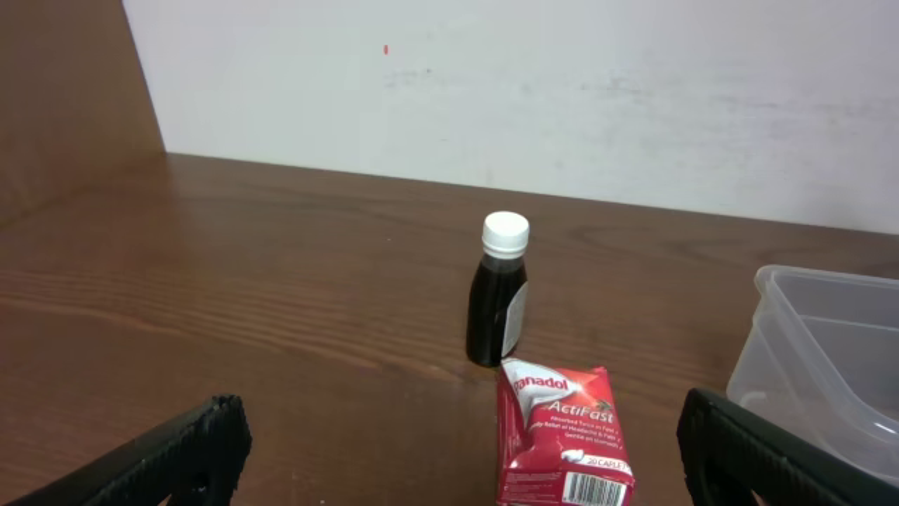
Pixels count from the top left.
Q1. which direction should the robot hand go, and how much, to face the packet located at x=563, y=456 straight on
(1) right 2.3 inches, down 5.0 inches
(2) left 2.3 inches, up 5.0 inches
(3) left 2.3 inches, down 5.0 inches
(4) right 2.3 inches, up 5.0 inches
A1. (1) right 2.3 inches, down 5.0 inches

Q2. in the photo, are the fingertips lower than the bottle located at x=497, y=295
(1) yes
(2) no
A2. (1) yes

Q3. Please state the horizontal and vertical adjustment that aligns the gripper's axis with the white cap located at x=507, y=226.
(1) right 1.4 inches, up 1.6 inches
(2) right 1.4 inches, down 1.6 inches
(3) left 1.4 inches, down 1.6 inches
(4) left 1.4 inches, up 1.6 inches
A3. (2) right 1.4 inches, down 1.6 inches

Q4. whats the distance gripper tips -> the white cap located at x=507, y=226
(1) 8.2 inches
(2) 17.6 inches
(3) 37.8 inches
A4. (1) 8.2 inches

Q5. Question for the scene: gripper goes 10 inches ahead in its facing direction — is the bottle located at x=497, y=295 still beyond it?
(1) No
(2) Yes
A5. (1) No

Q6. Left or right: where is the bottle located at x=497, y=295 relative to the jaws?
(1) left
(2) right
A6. (2) right

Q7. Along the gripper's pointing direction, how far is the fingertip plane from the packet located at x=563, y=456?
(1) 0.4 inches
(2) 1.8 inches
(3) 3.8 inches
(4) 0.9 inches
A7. (3) 3.8 inches

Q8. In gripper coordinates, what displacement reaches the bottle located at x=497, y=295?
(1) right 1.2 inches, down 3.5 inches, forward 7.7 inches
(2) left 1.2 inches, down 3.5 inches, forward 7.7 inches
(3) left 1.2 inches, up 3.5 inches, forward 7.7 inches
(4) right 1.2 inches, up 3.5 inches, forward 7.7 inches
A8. (1) right 1.2 inches, down 3.5 inches, forward 7.7 inches

